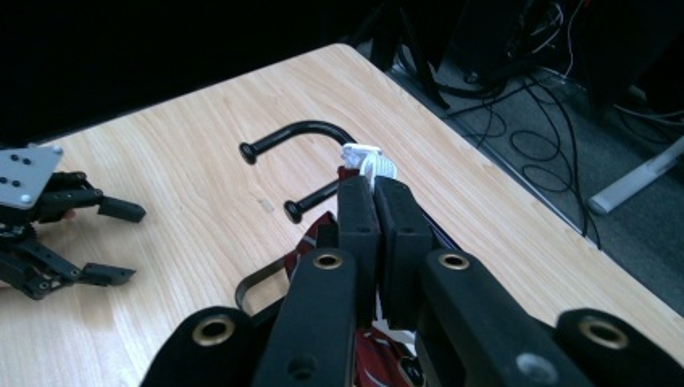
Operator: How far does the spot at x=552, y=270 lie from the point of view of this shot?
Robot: 0.367 m.
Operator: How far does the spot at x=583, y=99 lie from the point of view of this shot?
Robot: 1.585 m.
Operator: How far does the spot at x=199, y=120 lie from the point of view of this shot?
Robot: 0.469 m.
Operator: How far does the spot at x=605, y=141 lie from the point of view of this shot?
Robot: 1.434 m.
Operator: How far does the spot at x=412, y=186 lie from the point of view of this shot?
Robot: 0.423 m.
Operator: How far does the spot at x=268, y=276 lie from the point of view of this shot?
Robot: 0.332 m.
